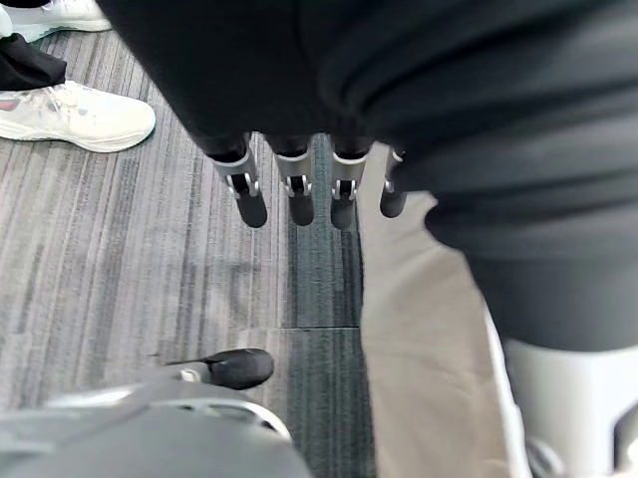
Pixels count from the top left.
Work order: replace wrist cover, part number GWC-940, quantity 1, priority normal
Prompt: Estimate how far from the lens the surface at (x=121, y=254) is. Report lengths in centimetres. Digits only.
Response: 52.2

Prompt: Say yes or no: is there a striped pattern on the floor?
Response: Yes, the floor has a striped pattern.

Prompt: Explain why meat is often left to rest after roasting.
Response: Resting helps the meat hold on to its juices when it is sliced.

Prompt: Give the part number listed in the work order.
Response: GWC-940

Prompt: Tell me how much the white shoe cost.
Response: The photo can't show that.

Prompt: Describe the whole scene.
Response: The view looks down at a grey, streaky floor, with black and silver robotic fingers hanging near the middle. A white shoe is at the upper left, and a beige surface runs down the right of centre. Dark, ribbed material fills much of the upper right, and a blurry grey and black mechanical part is at the lower left.

